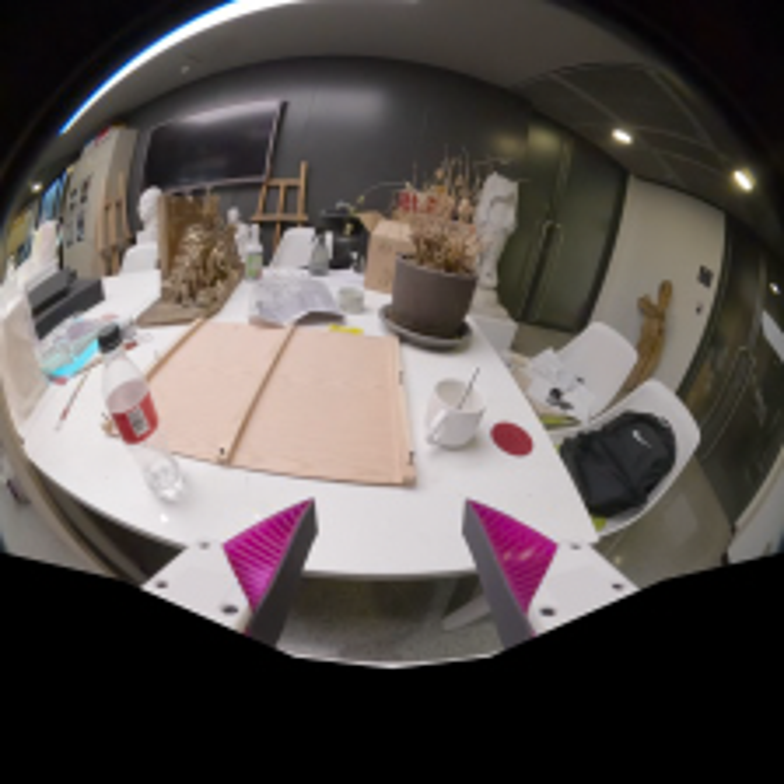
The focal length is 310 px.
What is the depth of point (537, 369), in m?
1.409
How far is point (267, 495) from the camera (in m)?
0.368
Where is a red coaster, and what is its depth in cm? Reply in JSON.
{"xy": [512, 439], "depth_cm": 54.9}
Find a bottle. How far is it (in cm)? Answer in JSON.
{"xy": [152, 460], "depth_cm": 26.7}
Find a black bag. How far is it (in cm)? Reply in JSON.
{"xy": [617, 467], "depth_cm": 75.1}
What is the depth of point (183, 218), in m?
0.717
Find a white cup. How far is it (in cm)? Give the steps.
Location: (449, 428)
Edge pixels: (428, 406), (477, 422)
Apparent span = √((477 − 428)² + (422 − 406)²) = 52 px
Actual span ≈ 8.2 cm
Depth = focal length × actual span / apparent span = 310 × 8.2 / 52 = 48.9 cm
